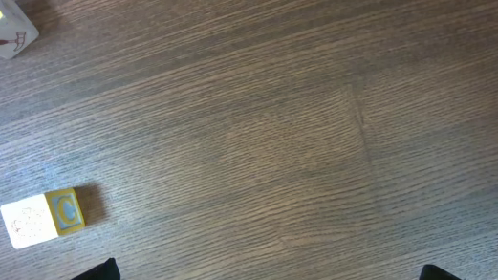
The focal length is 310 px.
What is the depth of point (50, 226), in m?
0.194
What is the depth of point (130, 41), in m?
0.220
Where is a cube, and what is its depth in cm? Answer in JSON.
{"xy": [43, 217], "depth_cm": 19.4}
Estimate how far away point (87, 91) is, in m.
0.221
